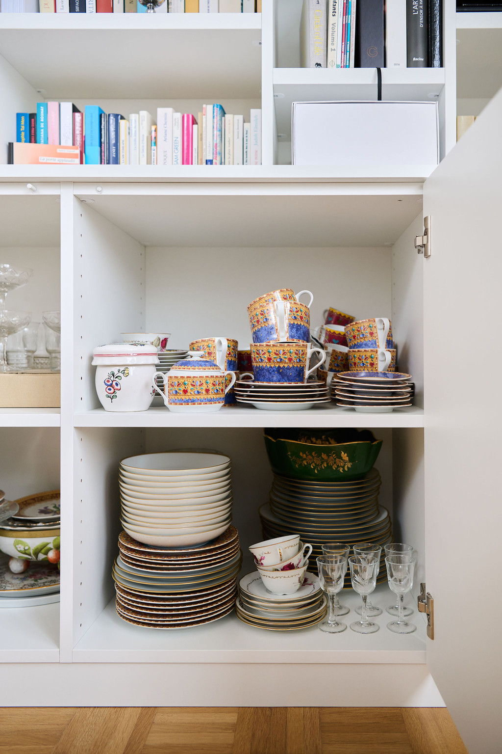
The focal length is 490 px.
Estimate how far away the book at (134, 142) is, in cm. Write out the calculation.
Opposite edges: (134, 113), (133, 164)
True span ≈ 11.7 cm
Span in the image = √((134 − 133)² + (164 − 113)²) = 51 px
Depth = focal length × true span ÷ span in the image = 490 × 11.7 ÷ 51 = 112.4 cm
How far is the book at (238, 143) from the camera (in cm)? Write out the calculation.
Opposite edges: (238, 114), (238, 165)
True span ≈ 11.4 cm
Span in the image = 165 − 114 = 51 px
Depth = focal length × true span ÷ span in the image = 490 × 11.4 ÷ 51 = 109.5 cm
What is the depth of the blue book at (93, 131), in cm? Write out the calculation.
Opposite edges: (93, 105), (93, 164)
True span ≈ 13.3 cm
Span in the image = 164 − 105 = 59 px
Depth = focal length × true span ÷ span in the image = 490 × 13.3 ÷ 59 = 110.5 cm
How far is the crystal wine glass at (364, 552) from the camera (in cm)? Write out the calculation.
Opposite edges: (367, 542), (369, 616)
True span ≈ 15.3 cm
Span in the image = √((369 − 367)² + (616 − 542)²) = 74 px
Depth = focal length × true span ÷ span in the image = 490 × 15.3 ÷ 74 = 101.3 cm
